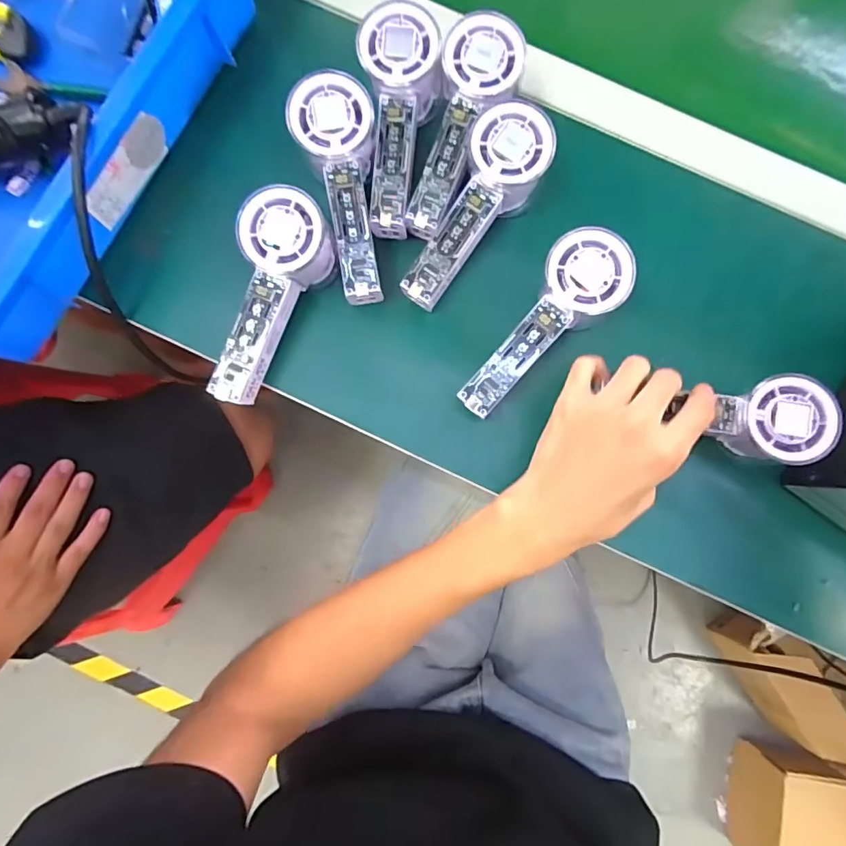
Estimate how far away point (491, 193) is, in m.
0.341
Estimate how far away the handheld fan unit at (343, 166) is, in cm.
36.2
